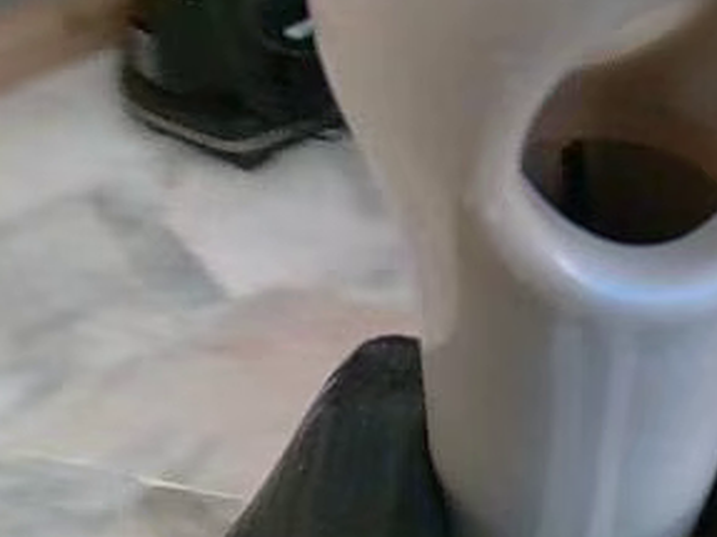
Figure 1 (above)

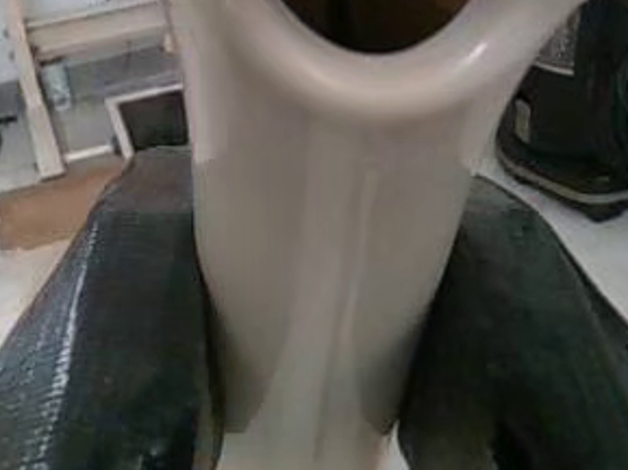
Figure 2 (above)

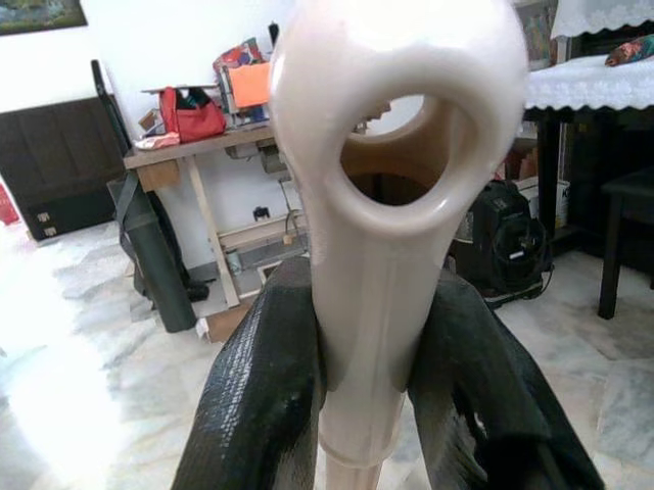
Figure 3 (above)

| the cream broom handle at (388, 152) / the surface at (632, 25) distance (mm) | 1612 |
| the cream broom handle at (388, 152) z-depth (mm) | 64 |
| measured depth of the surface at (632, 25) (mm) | 1245 |
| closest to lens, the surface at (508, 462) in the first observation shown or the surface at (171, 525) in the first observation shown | surface at (508, 462) in the first observation shown |
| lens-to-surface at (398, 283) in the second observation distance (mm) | 70 |
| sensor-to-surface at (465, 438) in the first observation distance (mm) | 65 |
